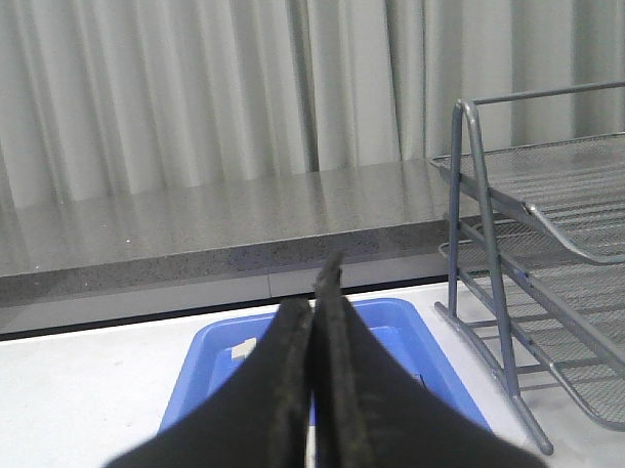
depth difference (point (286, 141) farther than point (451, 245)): 642 mm
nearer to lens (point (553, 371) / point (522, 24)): Point (553, 371)
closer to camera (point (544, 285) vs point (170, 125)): Point (544, 285)
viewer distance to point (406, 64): 1158 mm
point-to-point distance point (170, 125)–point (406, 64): 570 mm
